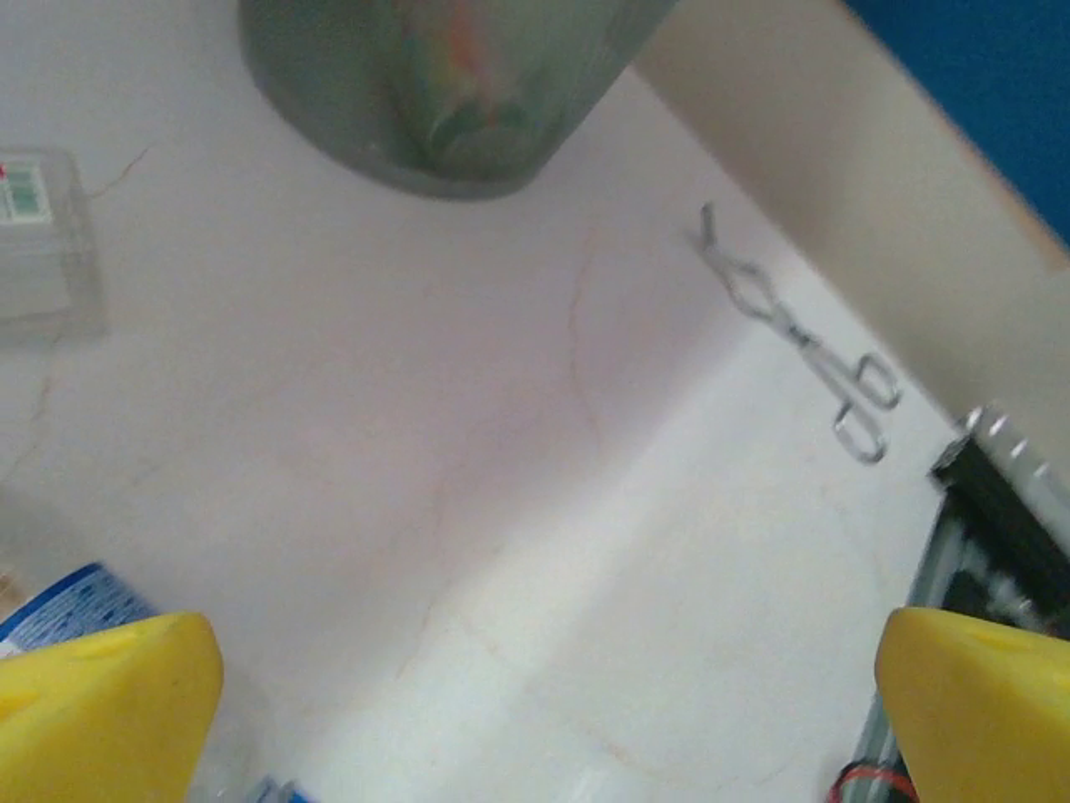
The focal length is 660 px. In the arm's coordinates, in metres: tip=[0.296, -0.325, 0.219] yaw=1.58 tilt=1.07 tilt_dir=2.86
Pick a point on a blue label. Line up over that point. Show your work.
Blue label: at (91, 601)
Where the gripper would land: (301, 739)
Error right in the image ~ -0.075 m
Error up in the image ~ 0.031 m
Image right, in the arm's axes = (cos(yaw), sin(yaw)) = (cos(1.58), sin(1.58)) = (-0.009, 1.000)
Image up, in the arm's axes = (-sin(yaw), cos(yaw)) = (-1.000, -0.009)
Move = error right * image right + error up * image up = -0.075 * (-0.009, 1.000) + 0.031 * (-1.000, -0.009) = (-0.030, -0.075) m
Target = tip + move = (0.296, -0.325) + (-0.030, -0.075) = (0.266, -0.400) m
Length of the move = sqrt((-0.030)**2 + (-0.075)**2) = 0.081 m
Lined up to begin with (within 0.02 m)? 0.081 >= 0.02, so no
